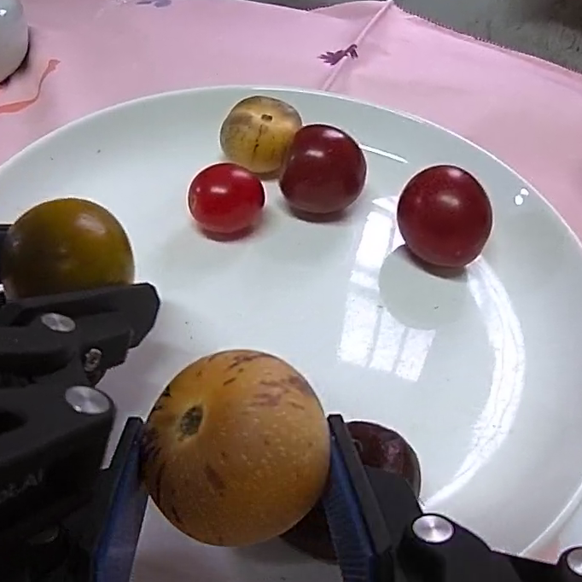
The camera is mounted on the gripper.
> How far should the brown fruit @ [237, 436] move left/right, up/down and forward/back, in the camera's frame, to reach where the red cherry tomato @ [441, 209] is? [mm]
78 to the right, 59 up, 95 forward
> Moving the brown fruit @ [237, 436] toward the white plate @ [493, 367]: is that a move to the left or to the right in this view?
right
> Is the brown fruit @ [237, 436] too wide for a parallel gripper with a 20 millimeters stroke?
Yep.
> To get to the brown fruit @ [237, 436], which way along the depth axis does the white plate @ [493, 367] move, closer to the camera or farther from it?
closer
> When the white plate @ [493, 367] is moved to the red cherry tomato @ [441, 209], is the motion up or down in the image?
up
